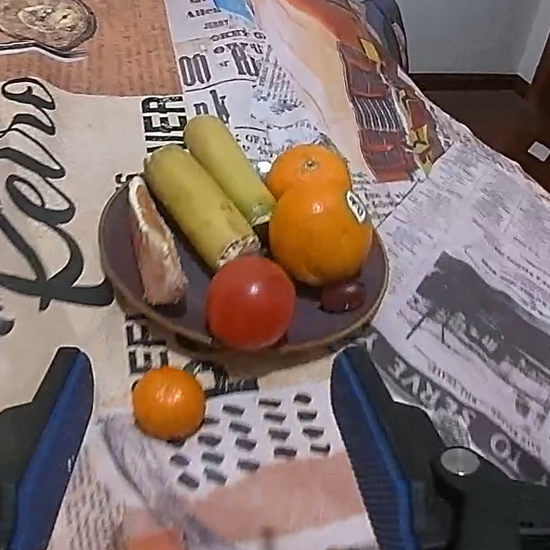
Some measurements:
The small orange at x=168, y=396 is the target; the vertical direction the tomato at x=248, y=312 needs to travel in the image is down.
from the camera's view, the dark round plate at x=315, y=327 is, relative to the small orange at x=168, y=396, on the right.
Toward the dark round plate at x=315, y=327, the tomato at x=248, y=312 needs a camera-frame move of 4 centimetres to the right, 2 centimetres down and 5 centimetres forward.
